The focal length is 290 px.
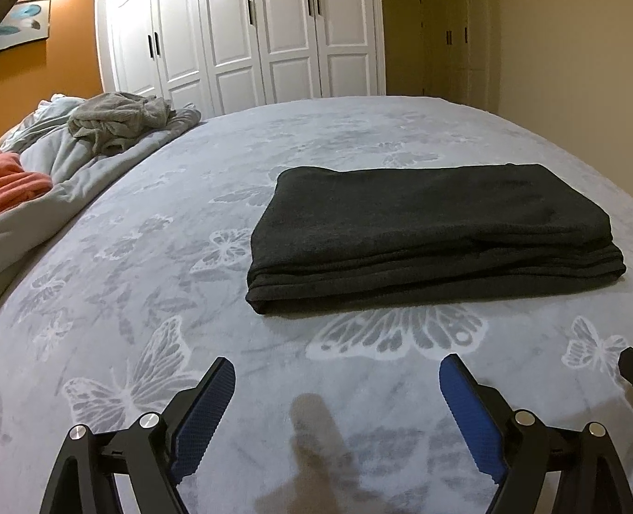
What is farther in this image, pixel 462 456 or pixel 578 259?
pixel 578 259

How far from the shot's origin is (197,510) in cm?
8.7

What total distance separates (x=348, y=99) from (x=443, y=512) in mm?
1418

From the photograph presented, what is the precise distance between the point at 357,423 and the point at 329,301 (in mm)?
88

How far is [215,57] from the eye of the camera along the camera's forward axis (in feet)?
5.49

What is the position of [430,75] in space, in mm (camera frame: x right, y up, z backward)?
(1568, 2697, -3309)

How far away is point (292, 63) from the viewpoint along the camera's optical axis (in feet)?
5.69

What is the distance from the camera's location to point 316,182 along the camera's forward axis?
0.949 feet

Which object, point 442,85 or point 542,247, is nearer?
point 542,247

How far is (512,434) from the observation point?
0.182ft

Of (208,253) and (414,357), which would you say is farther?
(208,253)

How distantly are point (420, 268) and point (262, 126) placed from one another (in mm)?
807

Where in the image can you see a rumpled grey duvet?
(59, 158)

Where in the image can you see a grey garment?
[119, 116]

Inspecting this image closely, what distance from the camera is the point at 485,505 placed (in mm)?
72

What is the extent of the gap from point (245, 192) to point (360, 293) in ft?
0.83

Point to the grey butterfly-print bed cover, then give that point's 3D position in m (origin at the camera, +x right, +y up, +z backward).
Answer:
(198,260), at (-0.112, -0.001, -0.256)

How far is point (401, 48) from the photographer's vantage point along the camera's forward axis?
3088mm

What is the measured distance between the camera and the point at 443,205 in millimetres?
222

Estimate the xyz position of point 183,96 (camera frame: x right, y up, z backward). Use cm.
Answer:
(-107.0, 129.3, -183.5)
